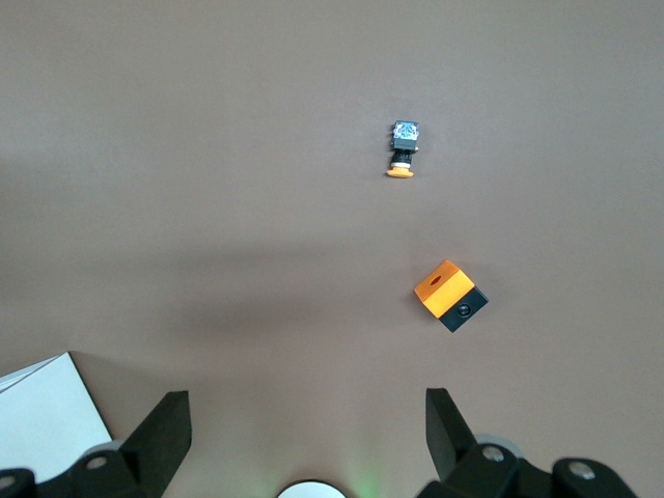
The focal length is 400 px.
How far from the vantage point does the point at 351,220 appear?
62.6 cm

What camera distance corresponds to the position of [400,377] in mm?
673

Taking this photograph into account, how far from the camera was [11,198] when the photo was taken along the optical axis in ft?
2.06

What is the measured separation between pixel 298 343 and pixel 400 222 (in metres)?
0.26

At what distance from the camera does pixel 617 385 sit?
670 mm

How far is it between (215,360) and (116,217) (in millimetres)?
281

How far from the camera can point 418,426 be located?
0.69m

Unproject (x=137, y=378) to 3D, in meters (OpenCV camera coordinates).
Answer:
(-0.336, 0.218, 0.680)

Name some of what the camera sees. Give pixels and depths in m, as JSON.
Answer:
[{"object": "orange-capped pushbutton", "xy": [404, 147], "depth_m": 0.580}]

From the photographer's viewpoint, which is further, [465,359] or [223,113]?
[465,359]

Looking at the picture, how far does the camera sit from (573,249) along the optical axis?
2.065ft

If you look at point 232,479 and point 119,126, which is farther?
point 232,479

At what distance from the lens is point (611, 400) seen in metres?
0.68

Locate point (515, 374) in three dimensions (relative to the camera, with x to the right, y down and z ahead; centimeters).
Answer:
(30.3, 20.7, 66.9)

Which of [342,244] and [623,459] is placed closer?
[342,244]

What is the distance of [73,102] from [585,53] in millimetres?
762

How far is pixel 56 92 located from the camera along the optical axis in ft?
1.96

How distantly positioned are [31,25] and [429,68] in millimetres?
583
